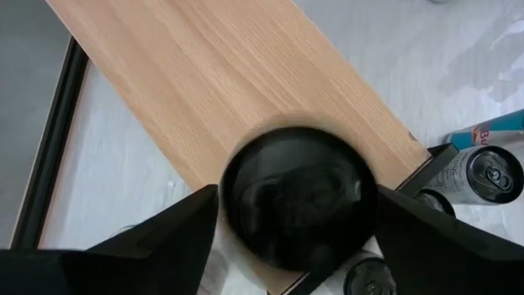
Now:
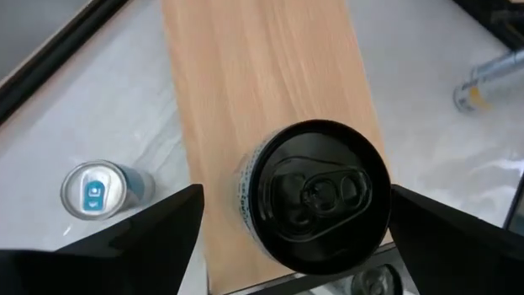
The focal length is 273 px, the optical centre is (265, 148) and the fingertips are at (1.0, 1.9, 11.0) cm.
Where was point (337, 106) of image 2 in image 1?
[305, 72]
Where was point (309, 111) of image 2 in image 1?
[281, 92]
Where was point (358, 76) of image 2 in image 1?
[311, 32]
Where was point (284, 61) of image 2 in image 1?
[230, 53]
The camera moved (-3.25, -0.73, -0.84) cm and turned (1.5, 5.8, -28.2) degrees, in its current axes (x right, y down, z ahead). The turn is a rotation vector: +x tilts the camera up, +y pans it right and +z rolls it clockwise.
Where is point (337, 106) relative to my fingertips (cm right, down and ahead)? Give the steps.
In image 1: (305, 72)
Lens distortion: small
Corrected for the turn = (305, 72) rotated by (-1.5, -5.8, 28.2) degrees = (307, 101)
Disparity in x = 307 - 337 = -30 px
Pixels from centre = 307 - 265 = 42 px
Depth = (focal length × move right - pixels from centre × move ahead) / disparity = (273 × (-3.25) - 42 × (-0.84)) / (-30) = (-887.25 - (-35.28)) / (-30) = -851.97 / (-30) = 28.4 cm
Right of the camera = (x - centre x) × depth / focal length = (337 - 265) × 28.4 / 273 = 7.5 cm
Down from the camera = (y - centre y) × depth / focal length = (106 - 148) × 28.4 / 273 = -4.4 cm
From the fingertips = (right, down, depth) - fingertips = (7.5, -4.4, 28.4) - (1.0, 1.9, 11.0) = (6.5, -6.3, 17.4) cm
Would the fingertips close on that exact spot? no
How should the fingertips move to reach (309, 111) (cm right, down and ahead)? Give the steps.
In image 1: (281, 92)
Lens distortion: small
Corrected for the turn = (281, 92) rotated by (-1.5, -5.8, 28.2) degrees = (277, 107)
Disparity in x = 277 - 309 = -32 px
Pixels from centre = 277 - 265 = 12 px
Depth = (focal length × move right - pixels from centre × move ahead) / disparity = (273 × (-3.25) - 12 × (-0.84)) / (-32) = (-887.25 - (-10.08)) / (-32) = -877.17 / (-32) = 27.4 cm
Right of the camera = (x - centre x) × depth / focal length = (309 - 265) × 27.4 / 273 = 4.4 cm
Down from the camera = (y - centre y) × depth / focal length = (111 - 148) × 27.4 / 273 = -3.7 cm
From the fingertips = (right, down, depth) - fingertips = (4.4, -3.7, 27.4) - (1.0, 1.9, 11.0) = (3.4, -5.6, 16.4) cm
Would the fingertips close on that exact spot? no
